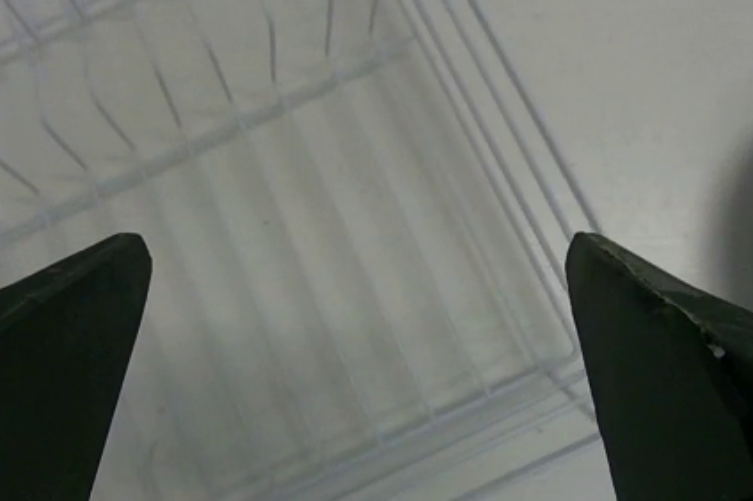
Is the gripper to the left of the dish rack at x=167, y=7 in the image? No
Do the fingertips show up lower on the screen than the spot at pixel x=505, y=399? No
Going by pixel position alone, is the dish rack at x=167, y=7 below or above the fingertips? Above
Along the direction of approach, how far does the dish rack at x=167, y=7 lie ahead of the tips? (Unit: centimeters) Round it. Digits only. 26
